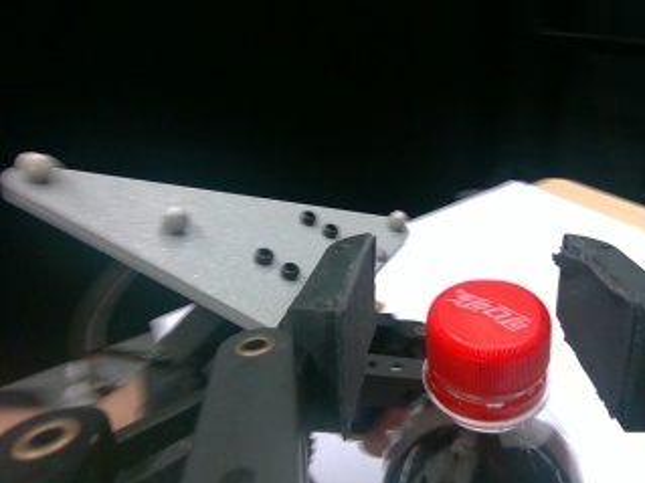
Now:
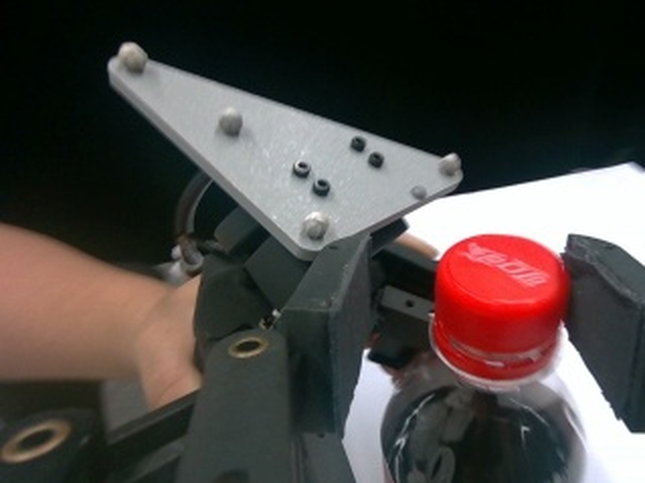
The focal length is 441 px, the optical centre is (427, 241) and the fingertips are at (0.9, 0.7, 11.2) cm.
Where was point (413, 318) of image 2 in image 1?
[379, 377]
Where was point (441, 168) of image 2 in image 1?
[390, 226]
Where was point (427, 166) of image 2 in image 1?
[377, 227]
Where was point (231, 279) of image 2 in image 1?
[180, 387]
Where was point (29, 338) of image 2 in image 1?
out of view
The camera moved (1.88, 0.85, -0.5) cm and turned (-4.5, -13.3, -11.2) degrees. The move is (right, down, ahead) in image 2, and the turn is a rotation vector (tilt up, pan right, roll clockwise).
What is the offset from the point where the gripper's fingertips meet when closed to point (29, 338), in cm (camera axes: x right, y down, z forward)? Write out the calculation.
In image 1: out of view, so can't triangulate
Depth by eye ≈ 22.1 cm
Right of the camera ≈ -20.2 cm
Down from the camera ≈ 4.9 cm
Offset = (right, down, depth) - fingertips = (-20.2, 4.9, 22.1) - (0.9, 0.7, 11.2) = (-21.1, 4.2, 10.9) cm
If I closed now, would that point be between the fingertips? no
